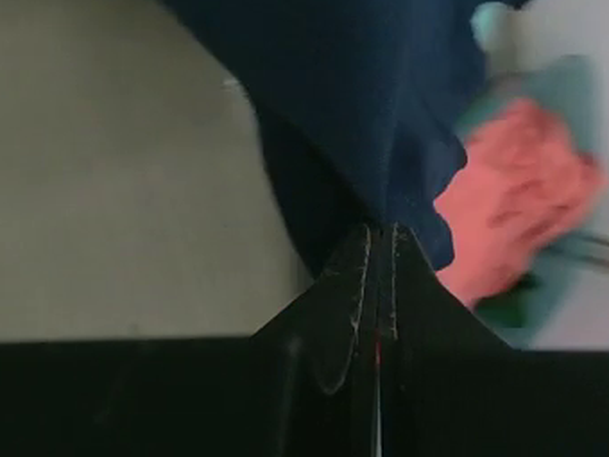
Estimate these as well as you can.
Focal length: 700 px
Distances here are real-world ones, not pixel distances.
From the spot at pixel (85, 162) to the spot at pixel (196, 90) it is 7.0 cm.
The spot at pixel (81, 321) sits 35.9 cm from the camera.
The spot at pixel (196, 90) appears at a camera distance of 37.3 cm.
